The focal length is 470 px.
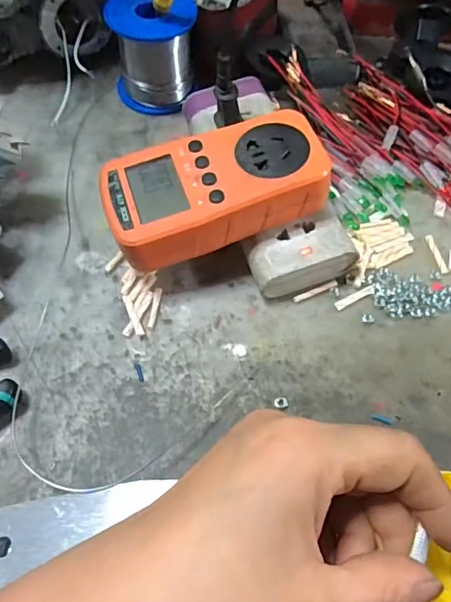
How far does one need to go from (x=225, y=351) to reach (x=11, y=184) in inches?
7.89

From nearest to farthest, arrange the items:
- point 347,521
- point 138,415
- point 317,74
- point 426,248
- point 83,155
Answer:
point 347,521 < point 138,415 < point 426,248 < point 83,155 < point 317,74

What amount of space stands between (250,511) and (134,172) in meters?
0.207

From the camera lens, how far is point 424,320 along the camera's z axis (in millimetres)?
294

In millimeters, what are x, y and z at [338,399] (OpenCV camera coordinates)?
(63, 55, 265)

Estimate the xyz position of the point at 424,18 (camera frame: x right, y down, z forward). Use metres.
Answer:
(0.166, -0.237, 0.405)

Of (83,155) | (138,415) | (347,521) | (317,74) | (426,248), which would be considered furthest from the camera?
(317,74)

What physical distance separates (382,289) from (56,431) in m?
0.211

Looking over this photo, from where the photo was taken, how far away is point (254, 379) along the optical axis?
27.1 centimetres

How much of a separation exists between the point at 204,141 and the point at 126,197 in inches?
2.27

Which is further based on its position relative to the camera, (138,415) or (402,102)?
(402,102)

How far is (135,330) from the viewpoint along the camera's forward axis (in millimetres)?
279

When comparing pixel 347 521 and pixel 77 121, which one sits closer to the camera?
pixel 347 521

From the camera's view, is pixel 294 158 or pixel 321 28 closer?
pixel 294 158

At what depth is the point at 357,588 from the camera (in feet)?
0.475

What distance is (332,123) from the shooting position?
356 mm

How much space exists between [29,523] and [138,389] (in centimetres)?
8.4

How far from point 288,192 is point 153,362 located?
123 millimetres

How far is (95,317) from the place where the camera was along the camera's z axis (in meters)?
0.288

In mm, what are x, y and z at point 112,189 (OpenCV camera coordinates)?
(-64, -63, 271)

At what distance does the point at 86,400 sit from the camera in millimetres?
261

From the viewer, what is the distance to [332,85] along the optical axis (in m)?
0.400

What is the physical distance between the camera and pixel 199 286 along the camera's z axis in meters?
0.303
